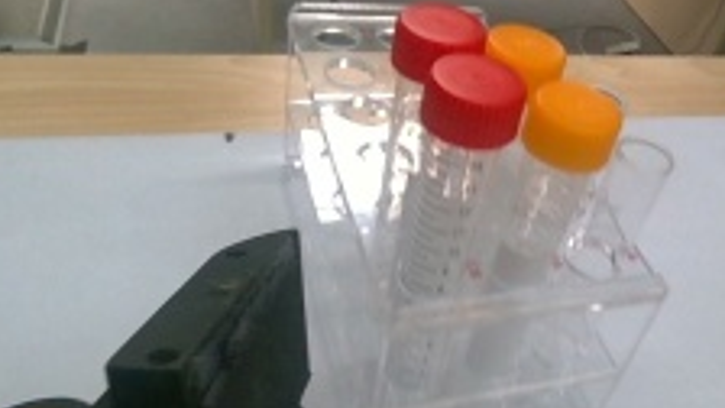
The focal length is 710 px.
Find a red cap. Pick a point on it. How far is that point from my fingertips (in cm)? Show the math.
Where the fingertips would meet: pixel (528, 312), depth ~ 11.4 cm
Red cap: pixel (438, 30), depth ~ 15.5 cm
Forward = object depth - fingertip depth = 15.5 - 11.4 = 4.1 cm
Right of the fingertips ~ -1.6 cm
Down from the fingertips ~ -5.9 cm
Total distance = sqrt(forward**2 + right**2 + down**2) = sqrt(4.1**2 + (-1.6)**2 + (-5.9)**2) = 7.4 cm
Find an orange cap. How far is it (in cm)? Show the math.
Location: (571, 127)
Edge pixels: (528, 110), (612, 142)
Apparent size = sqrt((612 - 528)**2 + (142 - 110)**2) = 90 px
Real size ~ 1.9 cm
Depth = focal length * real size / apparent size = 710 * 1.9 / 90 = 15.0 cm
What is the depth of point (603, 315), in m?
0.20
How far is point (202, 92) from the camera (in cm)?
36.6
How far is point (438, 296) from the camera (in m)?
0.17
